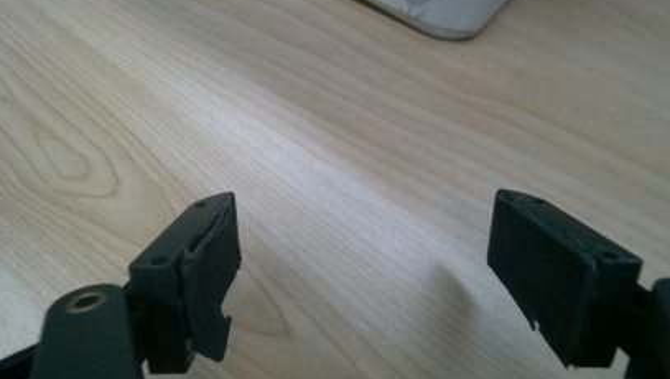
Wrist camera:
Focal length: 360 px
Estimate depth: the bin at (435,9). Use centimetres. approximately 16.0 cm
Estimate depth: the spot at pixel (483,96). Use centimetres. approximately 15.5 cm
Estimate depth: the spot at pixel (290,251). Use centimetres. approximately 11.7 cm
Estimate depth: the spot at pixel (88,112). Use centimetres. approximately 14.0 cm
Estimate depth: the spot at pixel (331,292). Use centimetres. approximately 11.2 cm
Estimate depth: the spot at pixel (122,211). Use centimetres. approximately 12.1 cm
